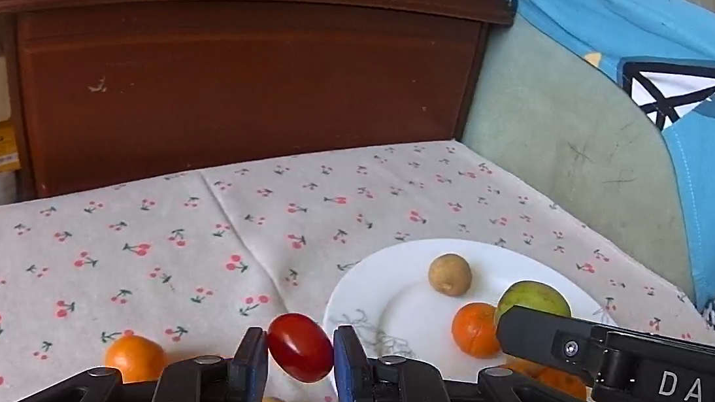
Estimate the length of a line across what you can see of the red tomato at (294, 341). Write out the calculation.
Physical span ≈ 2.4 cm
Edges: (273, 320), (327, 374)
Apparent span = √((327 - 273)² + (374 - 320)²) = 76 px
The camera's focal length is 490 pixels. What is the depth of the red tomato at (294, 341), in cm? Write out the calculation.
Depth = focal length × physical span / apparent span = 490 × 2.4 / 76 = 15.5 cm
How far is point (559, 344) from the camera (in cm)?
14.4
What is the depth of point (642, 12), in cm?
30.3
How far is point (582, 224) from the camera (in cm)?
39.5
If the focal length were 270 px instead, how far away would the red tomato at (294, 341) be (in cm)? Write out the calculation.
Depth = focal length × physical span / apparent span = 270 × 2.4 / 76 = 8.5 cm
